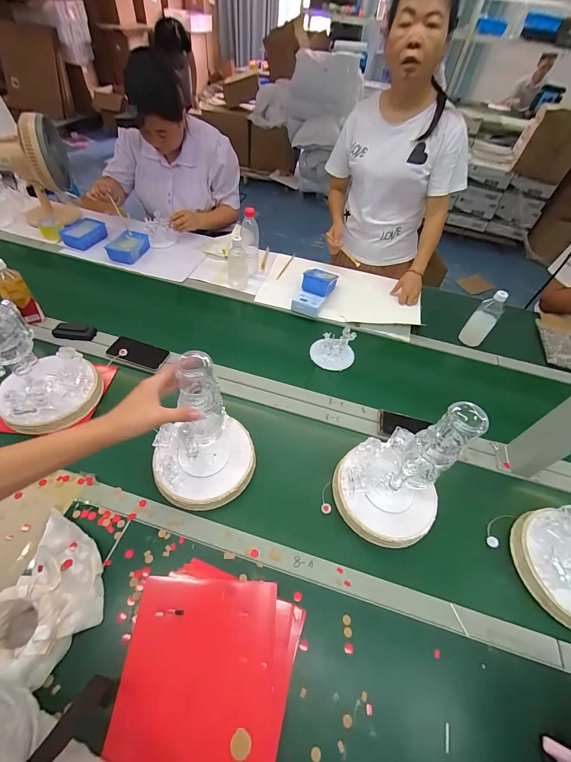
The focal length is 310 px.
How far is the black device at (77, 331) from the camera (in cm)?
88.9
